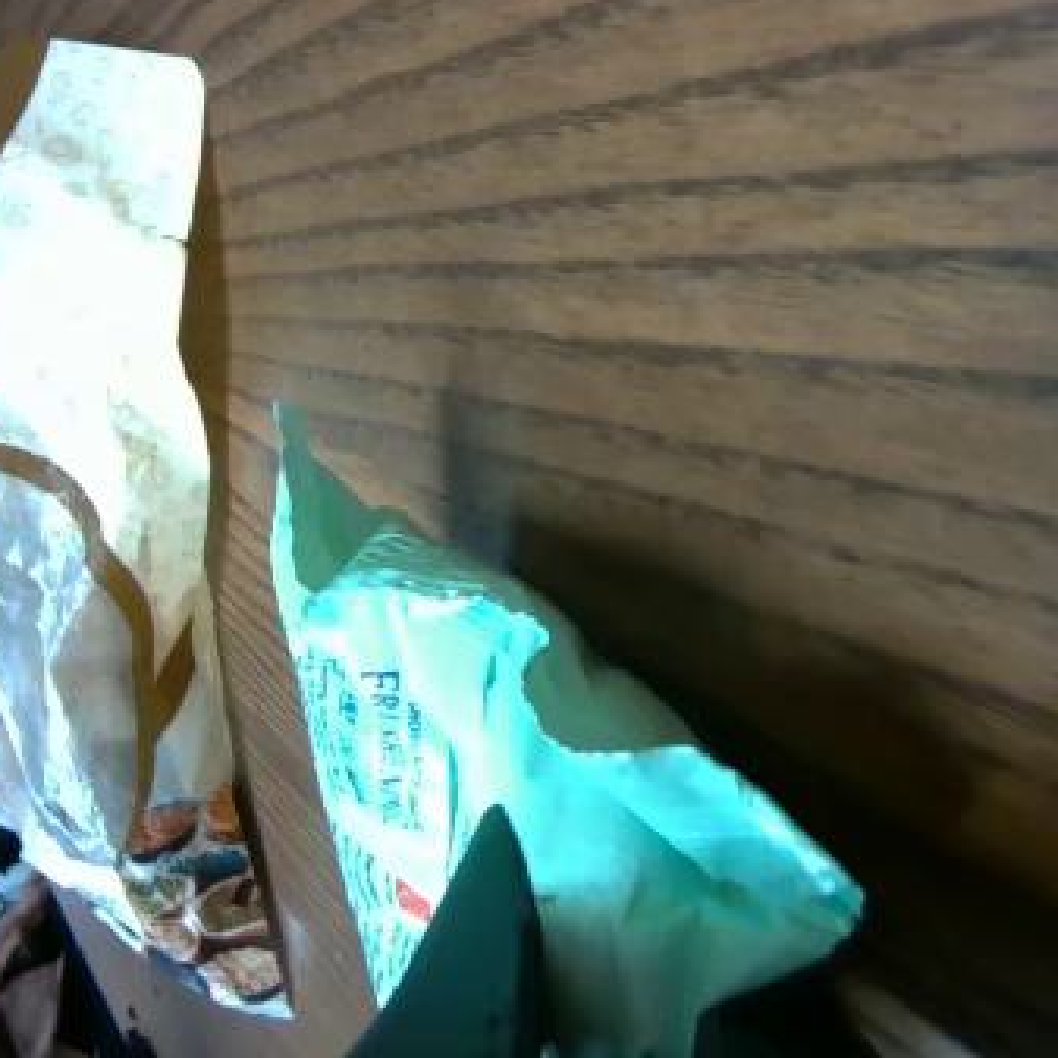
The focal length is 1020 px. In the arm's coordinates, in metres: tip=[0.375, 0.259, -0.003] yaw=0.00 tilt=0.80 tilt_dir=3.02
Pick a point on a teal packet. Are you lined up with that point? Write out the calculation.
Teal packet: at (466, 714)
Where the gripper would land if lowered vertically: (721, 815)
Offset right in the image ≈ -0.010 m
Offset up in the image ≈ 0.017 m
Image right, in the arm's axes = (cos(yaw), sin(yaw)) = (cos(0.00), sin(0.00)) = (1.000, 0.000)
Image up, in the arm's axes = (-sin(yaw), cos(yaw)) = (0.000, 1.000)
Move = offset right × image right + offset up × image up = -0.010 × (1.000, 0.000) + 0.017 × (0.000, 1.000) = (-0.010, 0.017) m
New position = tip + move = (0.375, 0.259) + (-0.010, 0.017) = (0.365, 0.276) m
Distance to move = √((-0.010)² + 0.017²) = 0.01972 m
Lined up (within 0.02 m)? 0.01972 < 0.02, so yes
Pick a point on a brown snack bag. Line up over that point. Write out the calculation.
Brown snack bag: at (20, 142)
Where the gripper would land if lowered vertically: (721, 815)
Offset right in the image ≈ -0.149 m
Offset up in the image ≈ 0.062 m
Image right, in the arm's axes = (cos(yaw), sin(yaw)) = (cos(0.00), sin(0.00)) = (1.000, 0.000)
Image up, in the arm's axes = (-sin(yaw), cos(yaw)) = (0.000, 1.000)
Move = offset right × image right + offset up × image up = -0.149 × (1.000, 0.000) + 0.062 × (0.000, 1.000) = (-0.149, 0.062) m
New position = tip + move = (0.375, 0.259) + (-0.149, 0.062) = (0.226, 0.321) m
Distance to move = √((-0.149)² + 0.062²) = 0.161 m
Lined up to begin with (within 0.02 m)? 0.161 ≥ 0.02, so no
